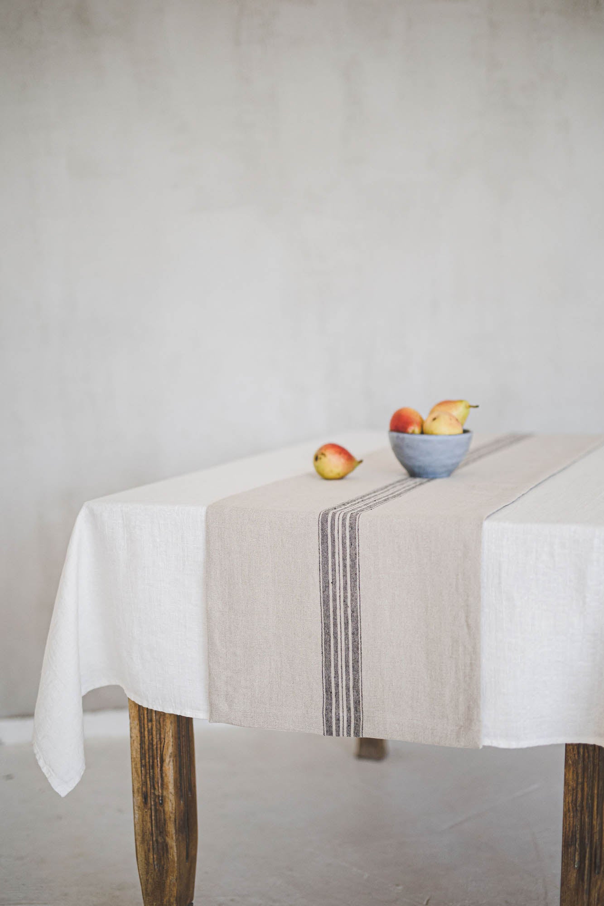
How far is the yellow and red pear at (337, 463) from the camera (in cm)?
175.8
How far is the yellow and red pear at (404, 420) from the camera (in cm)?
172.4
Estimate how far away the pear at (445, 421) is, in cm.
170.8
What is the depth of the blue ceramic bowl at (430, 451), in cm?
171.2
